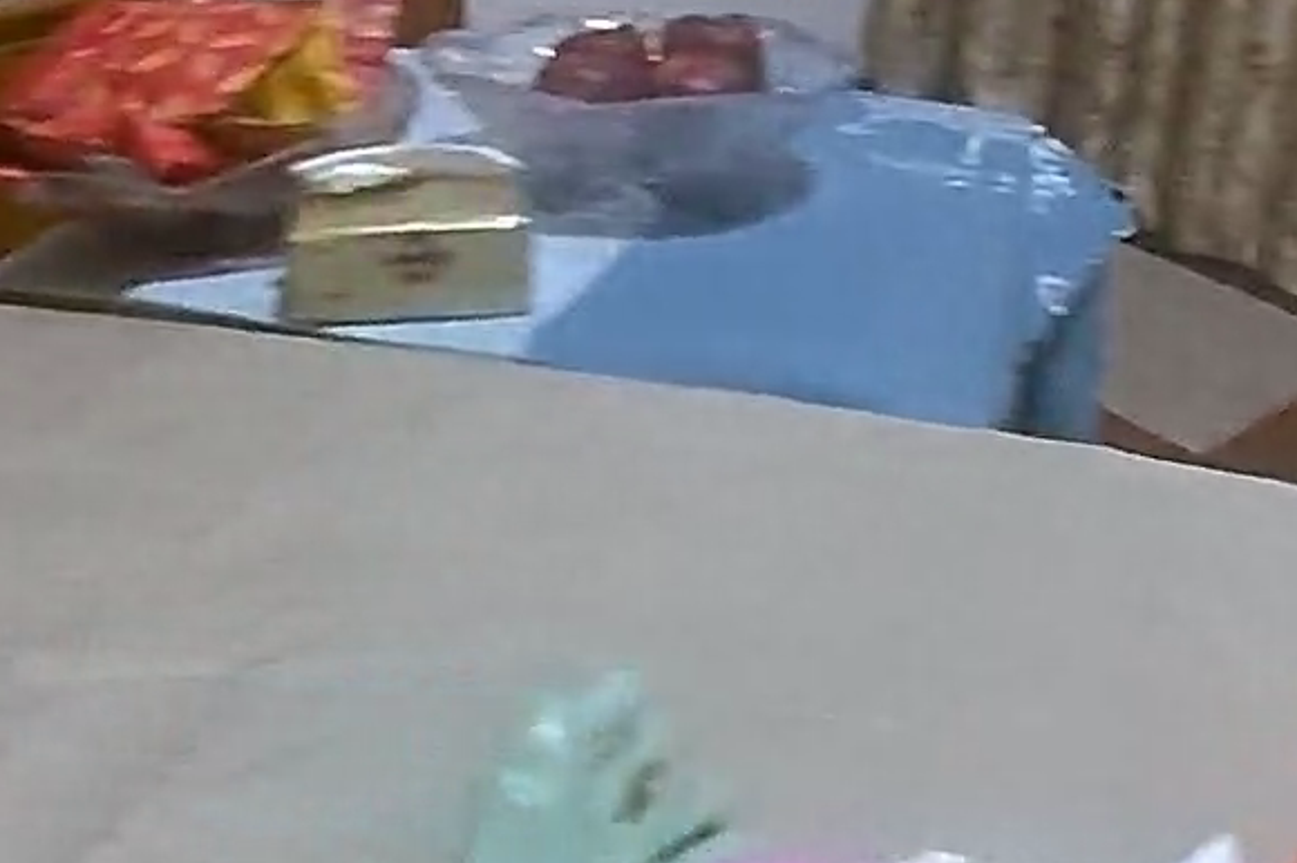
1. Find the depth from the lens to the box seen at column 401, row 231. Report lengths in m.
0.630 metres
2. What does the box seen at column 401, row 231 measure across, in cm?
11.7 centimetres
